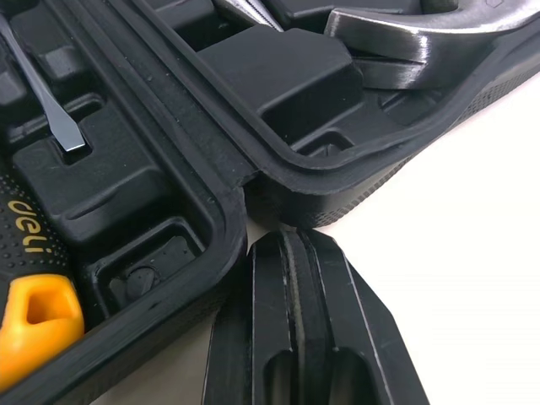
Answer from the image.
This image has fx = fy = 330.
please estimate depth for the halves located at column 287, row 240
8.0 cm
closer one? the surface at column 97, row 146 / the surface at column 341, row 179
The surface at column 341, row 179
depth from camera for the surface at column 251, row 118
8.2 cm
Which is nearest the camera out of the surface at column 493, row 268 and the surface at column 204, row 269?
The surface at column 204, row 269
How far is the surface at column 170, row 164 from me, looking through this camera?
8.4 cm
